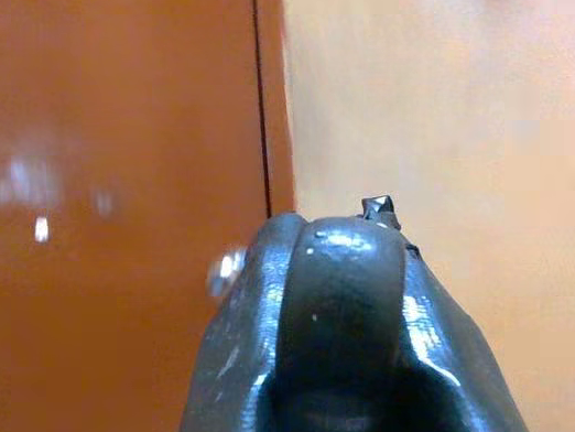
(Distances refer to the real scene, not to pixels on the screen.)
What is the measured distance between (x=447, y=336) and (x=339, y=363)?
0.65 inches

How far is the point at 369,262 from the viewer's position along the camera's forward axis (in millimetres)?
60

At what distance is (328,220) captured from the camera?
2.65 inches

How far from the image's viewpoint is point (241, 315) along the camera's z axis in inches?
2.62

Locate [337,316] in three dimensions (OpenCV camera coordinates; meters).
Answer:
(0.007, 0.013, 0.057)

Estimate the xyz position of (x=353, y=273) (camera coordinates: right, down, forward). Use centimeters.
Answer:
(0.9, 0.8, 5.9)

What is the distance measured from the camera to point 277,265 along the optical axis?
0.071m

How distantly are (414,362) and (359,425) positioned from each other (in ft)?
0.038

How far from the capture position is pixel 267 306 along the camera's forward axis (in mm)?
65

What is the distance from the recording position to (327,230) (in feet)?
0.212

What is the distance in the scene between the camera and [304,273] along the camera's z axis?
0.061m

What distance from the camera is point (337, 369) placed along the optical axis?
0.059 m

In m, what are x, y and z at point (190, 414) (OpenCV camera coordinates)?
(-0.013, 0.026, 0.059)

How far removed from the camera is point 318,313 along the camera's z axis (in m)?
0.058

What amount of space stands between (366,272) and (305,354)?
1.3 centimetres
